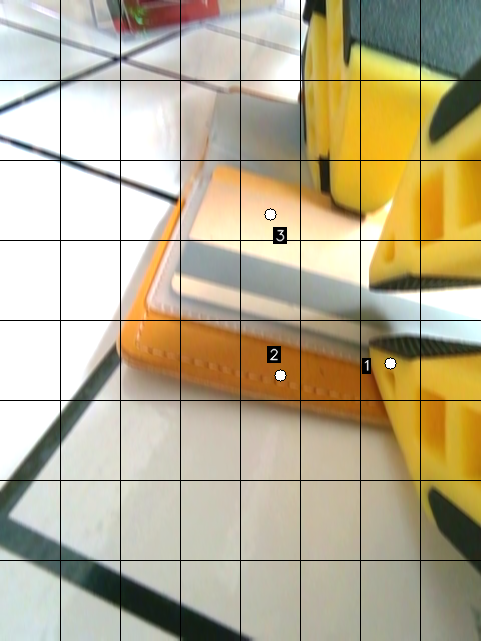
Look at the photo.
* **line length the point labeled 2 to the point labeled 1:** 22 millimetres
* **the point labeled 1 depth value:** 78 millimetres
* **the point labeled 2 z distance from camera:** 83 millimetres
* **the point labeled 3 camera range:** 113 millimetres
